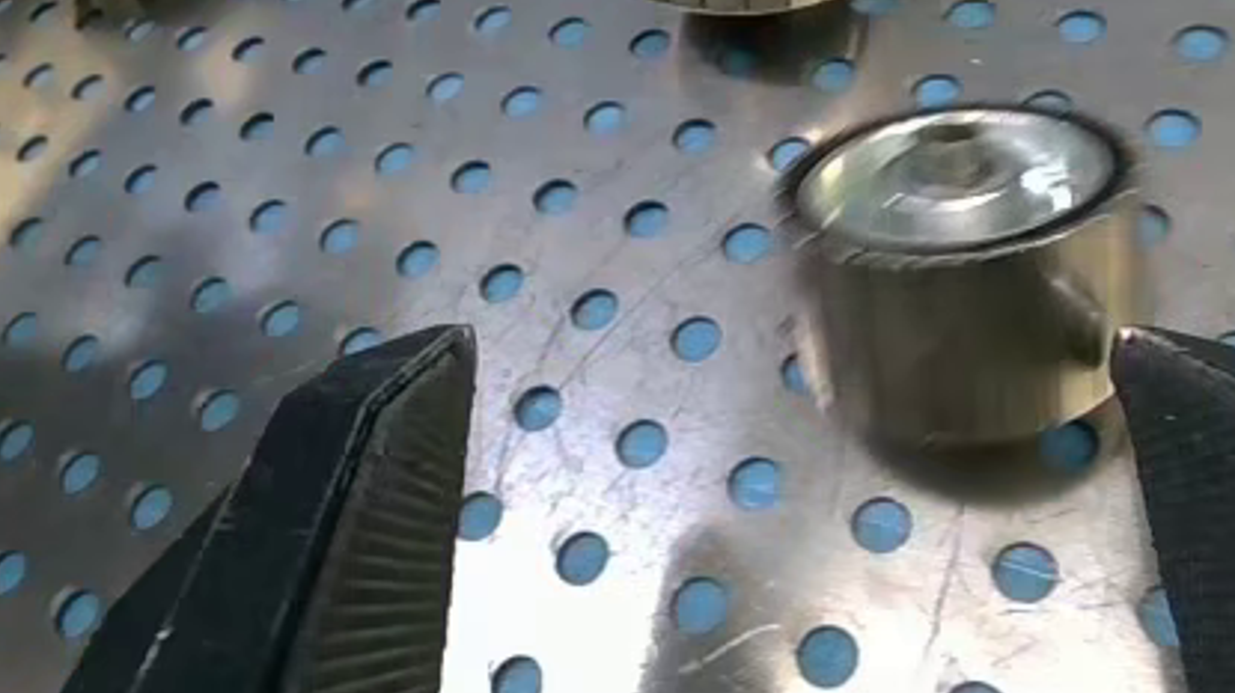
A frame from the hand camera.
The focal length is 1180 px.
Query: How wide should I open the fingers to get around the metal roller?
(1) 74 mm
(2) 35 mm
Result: 2
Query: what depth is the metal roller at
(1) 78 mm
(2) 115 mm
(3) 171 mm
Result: 2
